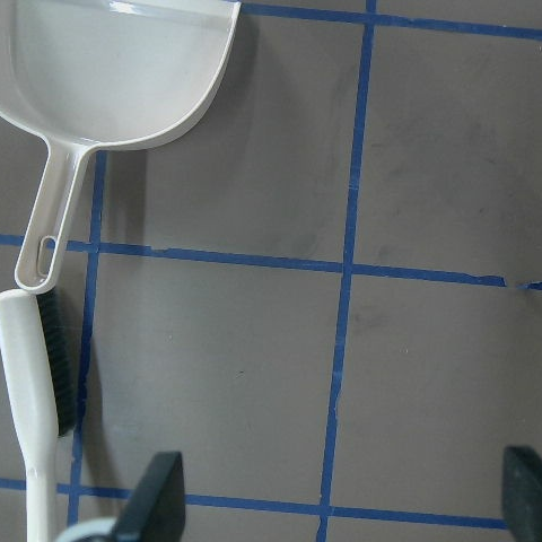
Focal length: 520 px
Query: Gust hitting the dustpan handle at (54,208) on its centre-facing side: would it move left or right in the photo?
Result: left
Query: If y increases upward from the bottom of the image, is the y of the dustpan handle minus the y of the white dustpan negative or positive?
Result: negative
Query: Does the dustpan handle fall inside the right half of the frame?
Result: no
